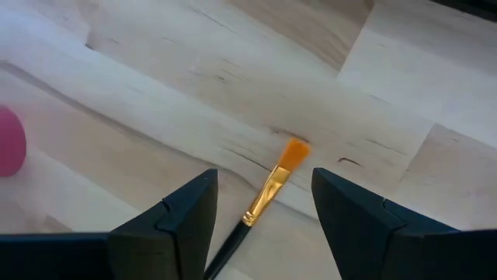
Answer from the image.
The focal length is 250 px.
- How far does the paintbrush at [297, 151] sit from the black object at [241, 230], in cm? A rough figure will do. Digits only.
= 6
